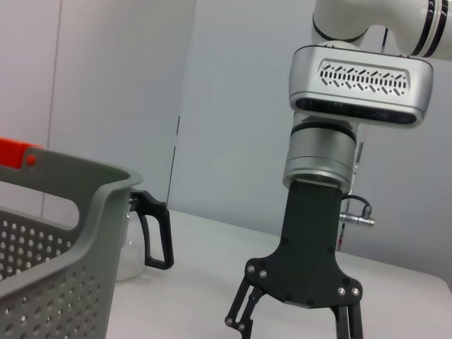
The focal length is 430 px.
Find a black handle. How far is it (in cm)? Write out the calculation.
Position in the image: (146, 205)
Edges: (144, 190), (165, 269)
Size in the image = sqrt((165 - 144)^2 + (269 - 190)^2) = 82 px
Real size: about 11.4 cm
Depth = focal length * real size / size in the image = 430 * 11.4 / 82 = 59.8 cm
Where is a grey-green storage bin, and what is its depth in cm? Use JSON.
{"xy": [58, 271], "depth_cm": 23.6}
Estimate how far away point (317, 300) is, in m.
0.345
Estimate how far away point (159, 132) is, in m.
0.890
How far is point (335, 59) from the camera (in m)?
0.317
